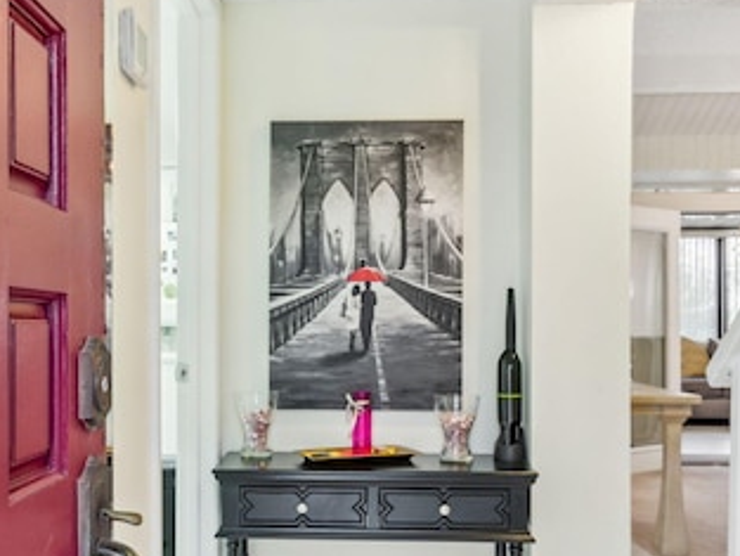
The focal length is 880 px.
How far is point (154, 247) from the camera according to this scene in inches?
80.4

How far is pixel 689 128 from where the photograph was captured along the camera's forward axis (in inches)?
222

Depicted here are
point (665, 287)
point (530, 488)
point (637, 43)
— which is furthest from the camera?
point (665, 287)

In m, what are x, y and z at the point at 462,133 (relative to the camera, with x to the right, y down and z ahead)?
(0.32, -0.50, 3.14)

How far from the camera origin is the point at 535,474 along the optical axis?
2.75 m

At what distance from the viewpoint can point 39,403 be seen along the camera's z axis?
2.82 ft

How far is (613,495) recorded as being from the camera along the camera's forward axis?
9.57 feet

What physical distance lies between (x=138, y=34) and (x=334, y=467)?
58.3 inches

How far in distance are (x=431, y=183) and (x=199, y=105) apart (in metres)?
0.85

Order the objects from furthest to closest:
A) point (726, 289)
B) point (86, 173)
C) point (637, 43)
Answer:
point (726, 289) → point (637, 43) → point (86, 173)

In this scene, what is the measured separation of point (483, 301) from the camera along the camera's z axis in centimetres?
313

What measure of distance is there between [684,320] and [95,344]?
11.7m

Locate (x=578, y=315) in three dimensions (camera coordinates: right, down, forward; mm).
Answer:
(678, 127, 2920)

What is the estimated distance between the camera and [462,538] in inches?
107

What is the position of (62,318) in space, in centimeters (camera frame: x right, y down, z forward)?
(-33, 4, 92)

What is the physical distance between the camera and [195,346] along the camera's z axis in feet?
9.61

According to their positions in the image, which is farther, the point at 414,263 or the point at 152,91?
the point at 414,263

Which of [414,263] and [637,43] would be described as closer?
[414,263]

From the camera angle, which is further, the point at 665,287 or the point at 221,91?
the point at 665,287

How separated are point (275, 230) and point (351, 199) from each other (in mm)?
289

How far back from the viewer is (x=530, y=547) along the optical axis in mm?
2906

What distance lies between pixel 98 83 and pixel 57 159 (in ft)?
0.58

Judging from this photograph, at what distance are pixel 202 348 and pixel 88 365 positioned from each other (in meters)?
1.99
